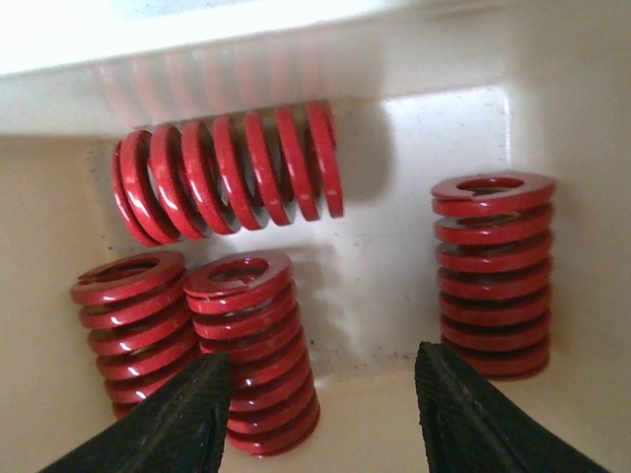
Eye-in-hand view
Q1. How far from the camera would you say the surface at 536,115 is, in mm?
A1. That's 106 mm.

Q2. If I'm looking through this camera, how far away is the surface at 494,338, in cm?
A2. Roughly 10.1 cm.

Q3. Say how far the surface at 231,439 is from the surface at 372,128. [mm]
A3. 96 mm

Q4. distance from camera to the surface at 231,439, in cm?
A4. 10.5 cm or so.

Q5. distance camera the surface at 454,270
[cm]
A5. It's roughly 10.2 cm from the lens.

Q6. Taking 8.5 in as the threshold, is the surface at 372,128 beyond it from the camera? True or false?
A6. False.

